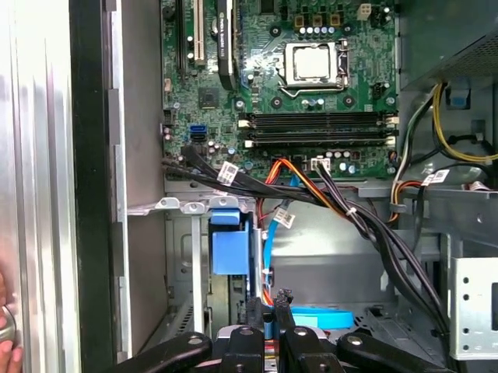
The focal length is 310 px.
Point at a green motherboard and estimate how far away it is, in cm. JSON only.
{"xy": [306, 95], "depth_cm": 32.1}
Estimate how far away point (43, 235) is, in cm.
34.8
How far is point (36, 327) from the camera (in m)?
0.352
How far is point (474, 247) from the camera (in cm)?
20.9
